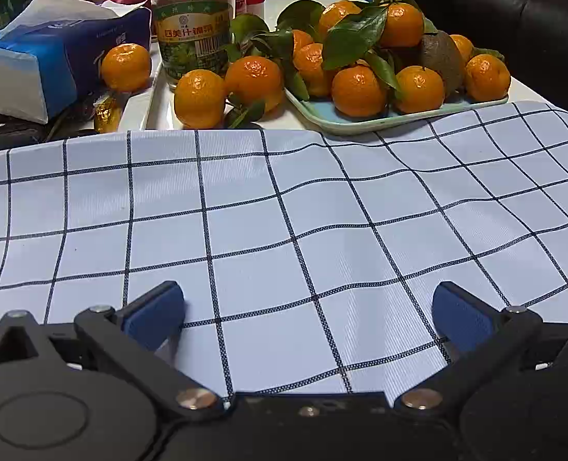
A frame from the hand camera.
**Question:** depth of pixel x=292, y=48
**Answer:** It's roughly 0.271 m from the lens.

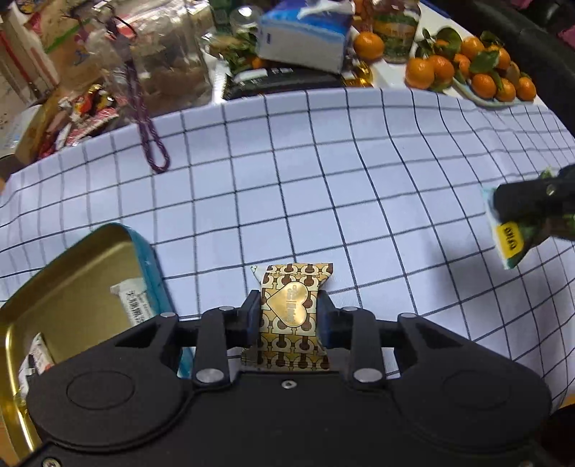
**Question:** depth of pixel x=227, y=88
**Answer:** It's roughly 0.279 m from the lens.

